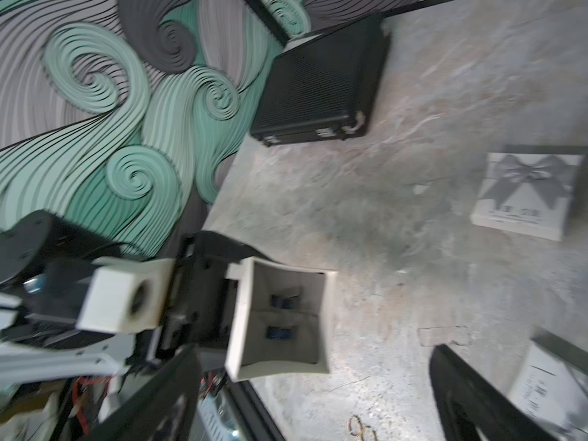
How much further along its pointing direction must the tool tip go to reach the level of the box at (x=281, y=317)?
7.4 cm.
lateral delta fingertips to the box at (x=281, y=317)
Left by 2.4 cm.
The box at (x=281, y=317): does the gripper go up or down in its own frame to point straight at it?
Down.
